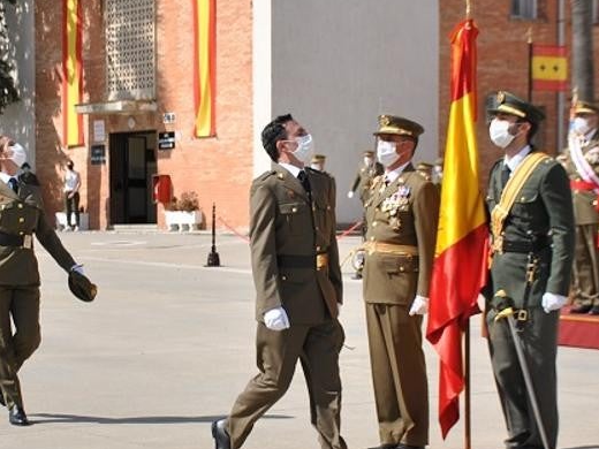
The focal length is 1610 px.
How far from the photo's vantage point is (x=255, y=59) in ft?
115

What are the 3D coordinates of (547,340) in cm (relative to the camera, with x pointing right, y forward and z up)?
(130, 851, -61)

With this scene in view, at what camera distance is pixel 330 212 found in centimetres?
854

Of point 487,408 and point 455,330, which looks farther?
point 487,408

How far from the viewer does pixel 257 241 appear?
27.0 feet

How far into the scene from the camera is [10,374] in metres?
10.2

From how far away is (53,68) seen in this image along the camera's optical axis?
41230 mm

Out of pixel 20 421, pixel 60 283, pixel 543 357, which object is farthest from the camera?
pixel 60 283

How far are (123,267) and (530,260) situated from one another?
17.4m

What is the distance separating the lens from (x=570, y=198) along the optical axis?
832cm

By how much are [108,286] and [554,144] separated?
801 inches

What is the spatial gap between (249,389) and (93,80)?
105ft

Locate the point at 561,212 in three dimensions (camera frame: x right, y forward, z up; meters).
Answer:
(1.36, 8.38, 0.06)

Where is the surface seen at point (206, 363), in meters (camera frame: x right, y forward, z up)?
(-0.76, 13.32, -1.14)

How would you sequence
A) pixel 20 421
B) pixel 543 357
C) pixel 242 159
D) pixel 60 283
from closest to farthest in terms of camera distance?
pixel 543 357 < pixel 20 421 < pixel 60 283 < pixel 242 159

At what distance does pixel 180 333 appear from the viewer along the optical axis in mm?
15720

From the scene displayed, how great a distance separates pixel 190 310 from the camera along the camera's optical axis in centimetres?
1812

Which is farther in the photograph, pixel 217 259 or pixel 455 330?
pixel 217 259

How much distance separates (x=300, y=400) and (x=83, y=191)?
29233mm

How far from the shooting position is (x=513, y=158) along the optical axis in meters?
8.73

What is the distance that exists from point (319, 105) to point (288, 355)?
2740 cm

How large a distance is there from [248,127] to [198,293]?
14.9 metres

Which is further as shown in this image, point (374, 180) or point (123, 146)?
point (123, 146)
